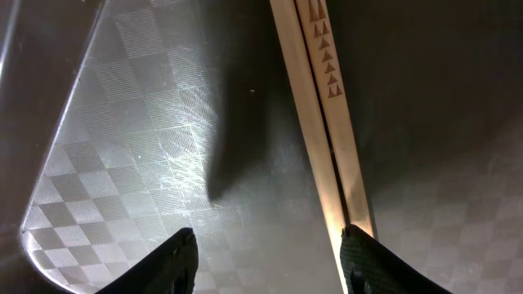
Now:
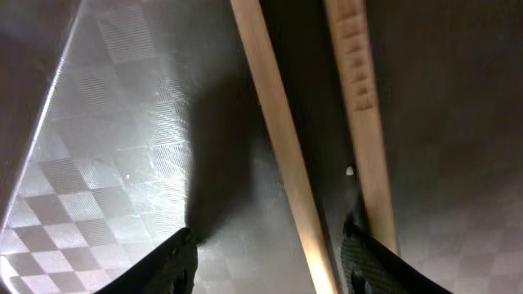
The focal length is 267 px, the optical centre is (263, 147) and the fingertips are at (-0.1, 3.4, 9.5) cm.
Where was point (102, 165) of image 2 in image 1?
[117, 147]
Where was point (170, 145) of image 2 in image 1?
[176, 128]
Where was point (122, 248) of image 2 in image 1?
[134, 222]
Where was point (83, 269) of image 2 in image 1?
[99, 242]
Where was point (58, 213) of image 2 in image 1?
[78, 191]
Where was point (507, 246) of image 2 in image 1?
[471, 217]
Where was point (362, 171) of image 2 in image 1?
[337, 150]
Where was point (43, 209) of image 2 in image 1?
[65, 187]
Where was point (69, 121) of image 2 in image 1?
[91, 108]
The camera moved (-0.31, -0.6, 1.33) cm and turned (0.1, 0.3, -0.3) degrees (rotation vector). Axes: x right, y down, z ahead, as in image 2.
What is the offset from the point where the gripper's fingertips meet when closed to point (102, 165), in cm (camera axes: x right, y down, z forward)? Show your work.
Same point in image 1: (117, 147)
Lens distortion: small
Corrected for the turn = (117, 147) rotated by (-0.1, -0.3, 0.3) degrees = (115, 147)
Disparity in y = 147 - 165 = -18 px
Pixels from centre = 147 - 147 = 0 px
Depth = (focal length * move down - pixels from centre * move ahead) / disparity = (267 * (-0.6) - 0 * 1.33) / (-18) = (-160.2 - 0) / (-18) = -160.2 / (-18) = 8.9 cm
Right of the camera = (x - centre x) * depth / focal length = (102 - 263) * 8.9 / 267 = -5.4 cm
Down from the camera = (y - centre y) * depth / focal length = (165 - 147) * 8.9 / 267 = 0.6 cm
From the fingertips = (right, down, depth) - fingertips = (-5.4, 0.6, 8.9) - (-0.1, 3.4, 9.5) = (-5.3, -2.8, -0.6) cm
Is that point where the fingertips would close? no
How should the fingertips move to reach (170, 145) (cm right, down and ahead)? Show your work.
Same point in image 1: (176, 128)
Lens distortion: small
Corrected for the turn = (176, 128) rotated by (-0.1, -0.3, 0.3) degrees = (175, 128)
Disparity in y = 128 - 145 = -17 px
Pixels from centre = 128 - 147 = -19 px
Depth = (focal length * move down - pixels from centre * move ahead) / disparity = (267 * (-0.6) - (-19) * 1.33) / (-17) = (-160.2 - (-25.27)) / (-17) = -134.93 / (-17) = 7.9 cm
Right of the camera = (x - centre x) * depth / focal length = (170 - 263) * 7.9 / 267 = -2.8 cm
Down from the camera = (y - centre y) * depth / focal length = (145 - 147) * 7.9 / 267 = -0.1 cm
From the fingertips = (right, down, depth) - fingertips = (-2.8, -0.1, 7.9) - (-0.1, 3.4, 9.5) = (-2.7, -3.5, -1.6) cm
Is that point where the fingertips would close? no
